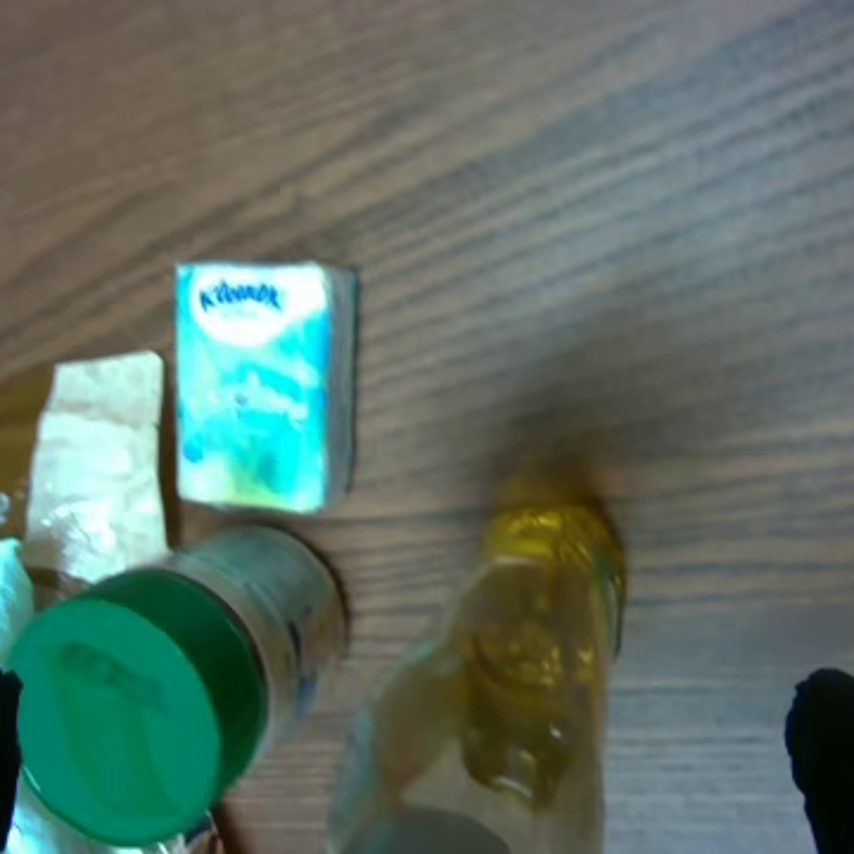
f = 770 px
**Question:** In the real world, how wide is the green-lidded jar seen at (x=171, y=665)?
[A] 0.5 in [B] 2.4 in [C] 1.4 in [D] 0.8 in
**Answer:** B

